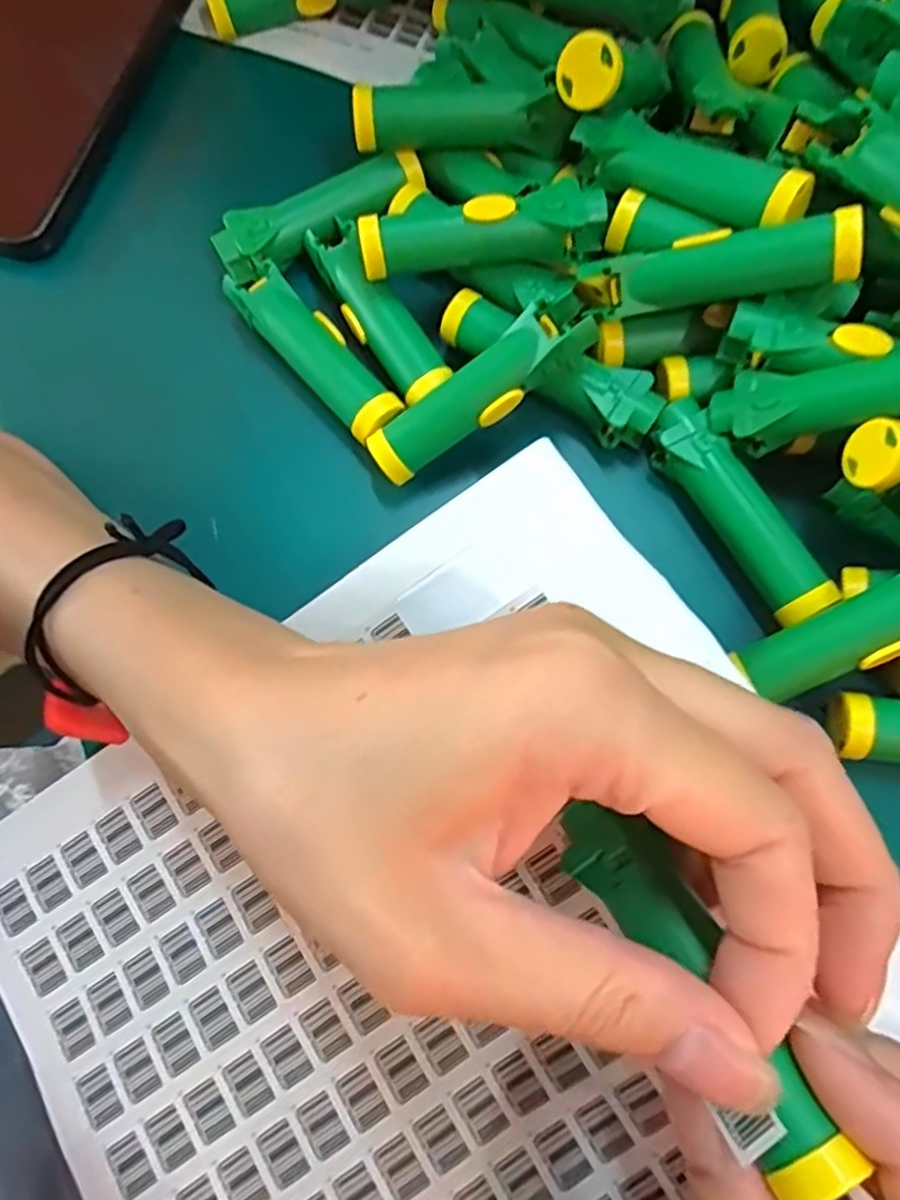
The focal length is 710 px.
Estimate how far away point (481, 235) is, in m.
0.233
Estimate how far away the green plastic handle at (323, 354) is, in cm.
24.9
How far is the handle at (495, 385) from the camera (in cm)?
23.3
